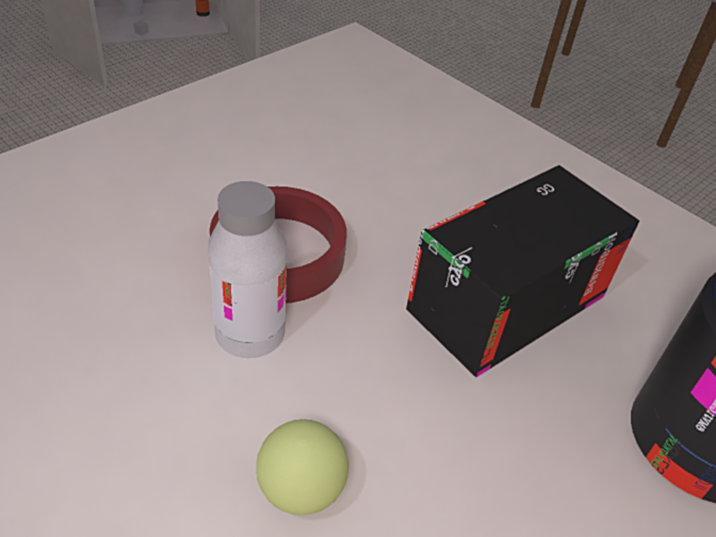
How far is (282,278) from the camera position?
41.6 cm

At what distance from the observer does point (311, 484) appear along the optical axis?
13.71 inches

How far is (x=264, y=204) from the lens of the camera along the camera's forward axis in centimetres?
38.3

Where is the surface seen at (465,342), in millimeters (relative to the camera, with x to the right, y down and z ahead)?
(65, 45, 443)

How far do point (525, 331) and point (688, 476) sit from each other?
11.9 centimetres

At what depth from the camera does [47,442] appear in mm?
394

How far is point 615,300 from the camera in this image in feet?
1.664

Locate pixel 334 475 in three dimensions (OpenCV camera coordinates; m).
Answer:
(-0.012, 0.100, 0.354)

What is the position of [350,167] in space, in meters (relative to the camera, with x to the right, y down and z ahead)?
(-0.006, -0.081, 0.589)

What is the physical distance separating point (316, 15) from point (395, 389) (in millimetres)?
2313

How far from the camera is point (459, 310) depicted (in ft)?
1.427

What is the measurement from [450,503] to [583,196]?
21.1 cm

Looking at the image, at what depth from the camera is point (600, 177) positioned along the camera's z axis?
60.8 cm

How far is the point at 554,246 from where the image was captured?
43.3 centimetres

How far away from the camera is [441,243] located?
427mm

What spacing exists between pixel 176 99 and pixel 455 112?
0.813ft

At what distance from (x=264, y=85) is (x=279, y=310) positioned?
0.305 meters
